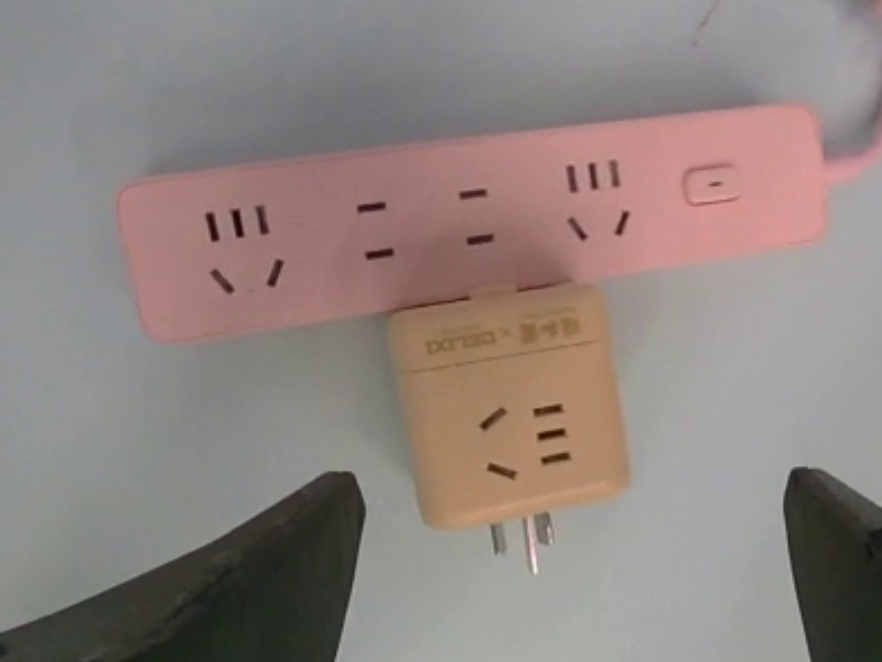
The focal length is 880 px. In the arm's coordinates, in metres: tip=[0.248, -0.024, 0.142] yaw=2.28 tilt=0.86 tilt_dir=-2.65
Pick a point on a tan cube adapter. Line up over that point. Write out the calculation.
Tan cube adapter: pixel (512, 407)
Going straight down, the gripper lands at: (494, 427)
Error right in the image ≈ 0.005 m
Error up in the image ≈ 0.005 m
Image right, in the arm's axes = (cos(yaw), sin(yaw)) = (cos(2.28), sin(2.28)) = (-0.651, 0.759)
Image up, in the arm's axes = (-sin(yaw), cos(yaw)) = (-0.759, -0.651)
Move = error right × image right + error up × image up = 0.005 × (-0.651, 0.759) + 0.005 × (-0.759, -0.651) = (-0.007, 0.001) m
New position = tip + move = (0.248, -0.024) + (-0.007, 0.001) = (0.241, -0.023) m
Length of the move = √((-0.007)² + 0.001²) = 0.007 m
Lined up before the move (within 0.02 m)? 0.007 < 0.02, so yes
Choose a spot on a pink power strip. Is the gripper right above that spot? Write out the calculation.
Pink power strip: pixel (472, 221)
Going straight down, the gripper lands at: (494, 427)
Error right in the image ≈ 0.000 m
Error up in the image ≈ 0.055 m
Image right, in the arm's axes = (cos(yaw), sin(yaw)) = (cos(2.28), sin(2.28)) = (-0.651, 0.759)
Image up, in the arm's axes = (-sin(yaw), cos(yaw)) = (-0.759, -0.651)
Move = error right × image right + error up × image up = 0.000 × (-0.651, 0.759) + 0.055 × (-0.759, -0.651) = (-0.042, -0.036) m
New position = tip + move = (0.248, -0.024) + (-0.042, -0.036) = (0.206, -0.060) m
Length of the move = √((-0.042)² + (-0.036)²) = 0.055 m
Lined up (within 0.02 m)? 0.055 ≥ 0.02, so no
